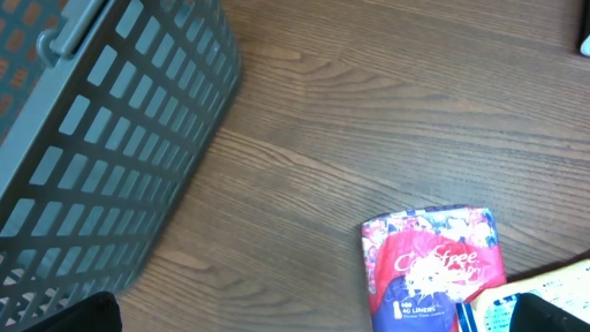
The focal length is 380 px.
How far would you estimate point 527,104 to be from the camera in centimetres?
41.8

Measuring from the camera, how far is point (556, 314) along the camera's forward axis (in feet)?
0.230

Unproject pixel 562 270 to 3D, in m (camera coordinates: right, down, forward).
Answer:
(0.257, 0.100, 0.342)

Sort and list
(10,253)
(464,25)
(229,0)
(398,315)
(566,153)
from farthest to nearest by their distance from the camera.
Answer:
(229,0) → (464,25) → (566,153) → (398,315) → (10,253)

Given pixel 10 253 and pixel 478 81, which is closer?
pixel 10 253

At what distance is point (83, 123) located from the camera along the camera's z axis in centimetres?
25.3

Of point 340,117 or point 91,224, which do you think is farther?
point 340,117

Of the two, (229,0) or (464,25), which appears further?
(229,0)

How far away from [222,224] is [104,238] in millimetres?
148

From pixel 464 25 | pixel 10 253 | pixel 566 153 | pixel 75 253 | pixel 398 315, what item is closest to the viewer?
pixel 10 253

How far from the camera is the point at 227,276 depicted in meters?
0.444

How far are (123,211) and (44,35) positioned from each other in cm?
18.5

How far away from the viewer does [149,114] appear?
0.315m

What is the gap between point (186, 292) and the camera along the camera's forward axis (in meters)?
0.450

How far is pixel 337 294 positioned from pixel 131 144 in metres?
0.264

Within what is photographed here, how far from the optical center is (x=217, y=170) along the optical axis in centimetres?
47.4

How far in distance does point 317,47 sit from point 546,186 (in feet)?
1.023

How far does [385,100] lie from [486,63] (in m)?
0.125

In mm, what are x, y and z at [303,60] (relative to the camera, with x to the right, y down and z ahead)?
(11, -133, 480)

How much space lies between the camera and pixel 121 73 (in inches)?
10.47

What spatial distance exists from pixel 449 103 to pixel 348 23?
162mm

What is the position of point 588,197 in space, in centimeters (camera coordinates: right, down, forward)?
(31.5, 3.4, 38.6)

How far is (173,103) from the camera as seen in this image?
0.341 meters
